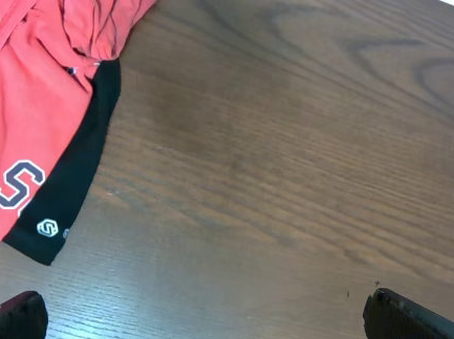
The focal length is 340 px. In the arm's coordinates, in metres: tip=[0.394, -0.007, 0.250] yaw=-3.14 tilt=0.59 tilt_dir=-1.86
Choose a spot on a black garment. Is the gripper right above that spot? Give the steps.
Black garment: at (40, 230)
Going straight down, the gripper lands at: (158, 247)
Error right in the image ≈ -0.113 m
Error up in the image ≈ 0.016 m
Image right, in the arm's axes = (cos(yaw), sin(yaw)) = (cos(-3.14), sin(-3.14)) = (-1.000, -0.002)
Image up, in the arm's axes = (-sin(yaw), cos(yaw)) = (0.002, -1.000)
Move = error right × image right + error up × image up = -0.113 × (-1.000, -0.002) + 0.016 × (0.002, -1.000) = (0.113, -0.016) m
New position = tip + move = (0.394, -0.007) + (0.113, -0.016) = (0.507, -0.023) m
Distance to move = √(0.113² + (-0.016)²) = 0.114 m
Lined up (within 0.02 m)? 0.114 ≥ 0.02, so no
